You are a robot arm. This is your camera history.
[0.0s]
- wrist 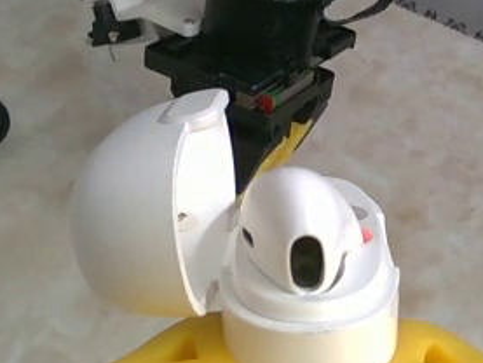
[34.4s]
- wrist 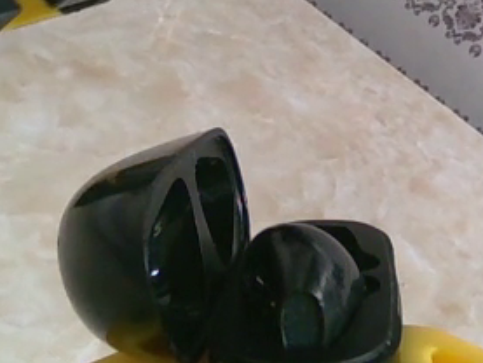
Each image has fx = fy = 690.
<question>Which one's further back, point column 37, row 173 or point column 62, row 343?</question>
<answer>Point column 37, row 173.</answer>
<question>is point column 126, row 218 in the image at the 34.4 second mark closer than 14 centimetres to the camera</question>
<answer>Yes.</answer>
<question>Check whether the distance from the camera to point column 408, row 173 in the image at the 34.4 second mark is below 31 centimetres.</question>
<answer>No.</answer>
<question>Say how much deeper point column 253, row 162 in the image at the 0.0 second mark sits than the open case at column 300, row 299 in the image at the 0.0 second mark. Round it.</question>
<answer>25 centimetres.</answer>
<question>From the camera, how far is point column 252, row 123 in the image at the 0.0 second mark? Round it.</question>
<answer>31 centimetres.</answer>
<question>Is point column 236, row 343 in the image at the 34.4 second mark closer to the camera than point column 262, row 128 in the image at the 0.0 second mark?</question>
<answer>Yes.</answer>
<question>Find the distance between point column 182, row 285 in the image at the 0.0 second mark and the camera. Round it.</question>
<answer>7 centimetres.</answer>
